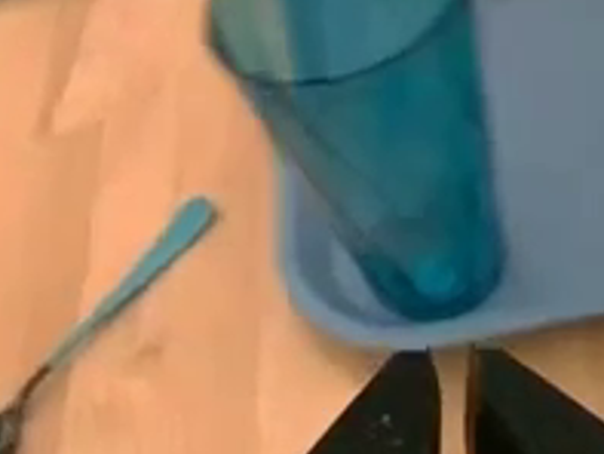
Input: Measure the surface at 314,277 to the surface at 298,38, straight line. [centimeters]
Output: ~11.4 cm
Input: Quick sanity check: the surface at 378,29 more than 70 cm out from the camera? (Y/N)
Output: N
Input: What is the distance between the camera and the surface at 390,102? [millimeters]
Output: ~313 mm
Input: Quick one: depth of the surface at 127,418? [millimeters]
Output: ~445 mm
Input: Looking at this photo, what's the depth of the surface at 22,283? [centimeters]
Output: ~51.6 cm
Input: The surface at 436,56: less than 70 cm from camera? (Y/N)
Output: Y
